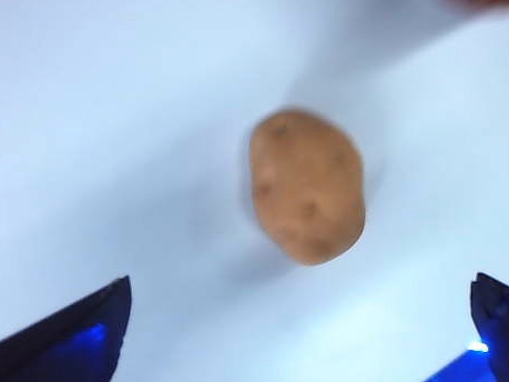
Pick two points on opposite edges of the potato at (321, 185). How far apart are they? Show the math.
Physical size ~ 6.1 cm
Edge pixels: (249, 190), (362, 183)
Apparent size = sqrt((362 - 249)**2 + (190 - 183)**2) = 113 px
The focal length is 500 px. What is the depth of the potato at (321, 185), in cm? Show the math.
Depth = focal length * physical size / apparent size = 500 * 6.1 / 113 = 27.0 cm
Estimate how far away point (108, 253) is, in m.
0.314
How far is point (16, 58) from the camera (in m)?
0.335
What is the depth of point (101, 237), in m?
0.316
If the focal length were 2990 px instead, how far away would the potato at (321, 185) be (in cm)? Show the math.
Depth = focal length * physical size / apparent size = 2990 * 6.1 / 113 = 161.4 cm
